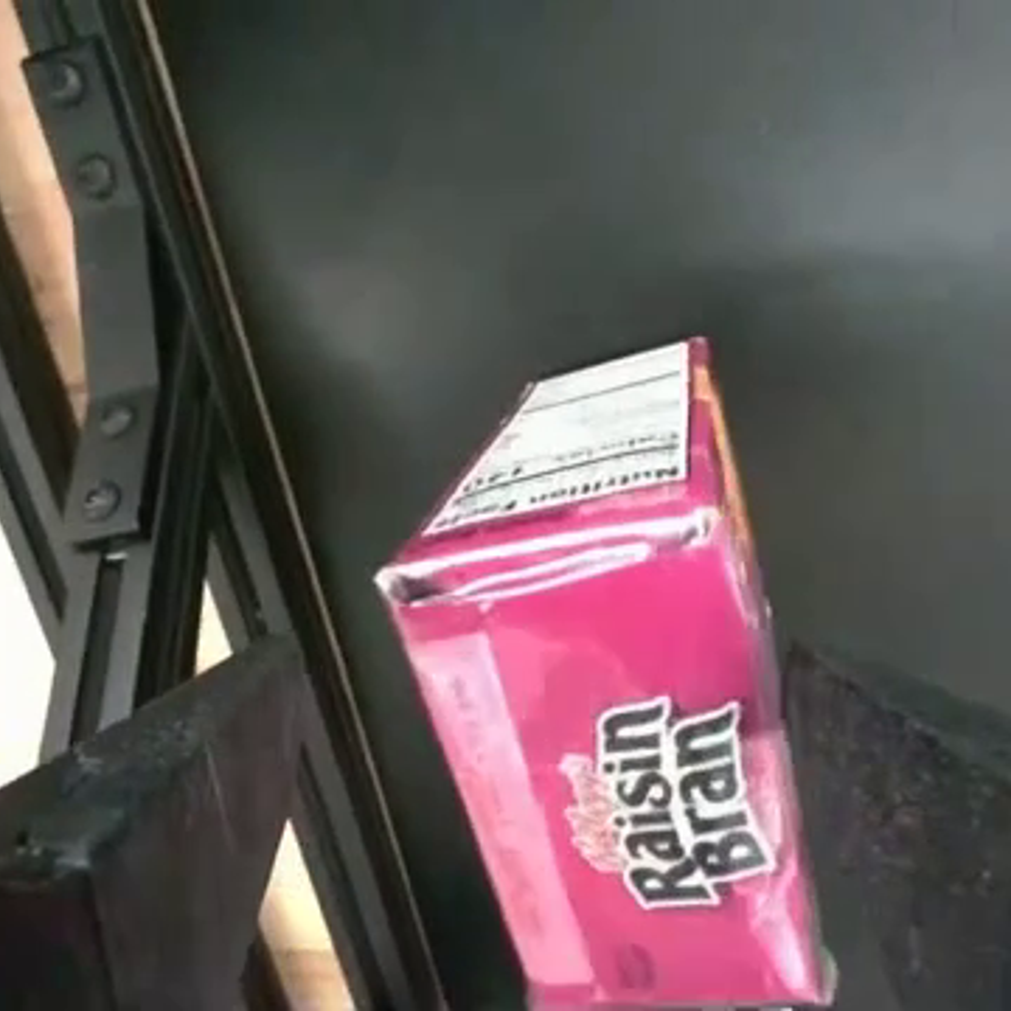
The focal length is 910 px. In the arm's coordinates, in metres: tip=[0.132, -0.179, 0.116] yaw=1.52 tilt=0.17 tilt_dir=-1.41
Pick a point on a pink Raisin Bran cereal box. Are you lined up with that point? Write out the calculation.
Pink Raisin Bran cereal box: at (638, 706)
Spot straight below the gripper: (549, 659)
Error right in the image ≈ 0.011 m
Error up in the image ≈ -0.005 m
Image right, in the arm's axes = (cos(yaw), sin(yaw)) = (cos(1.52), sin(1.52)) = (0.051, 0.999)
Image up, in the arm's axes = (-sin(yaw), cos(yaw)) = (-0.999, 0.051)
Move = error right × image right + error up × image up = 0.011 × (0.051, 0.999) + (-0.005) × (-0.999, 0.051) = (0.006, 0.011) m
New position = tip + move = (0.132, -0.179) + (0.006, 0.011) = (0.138, -0.168) m
Distance to move = √(0.006² + 0.011²) = 0.013 m
Lined up (within 0.02 m)? 0.013 < 0.02, so yes
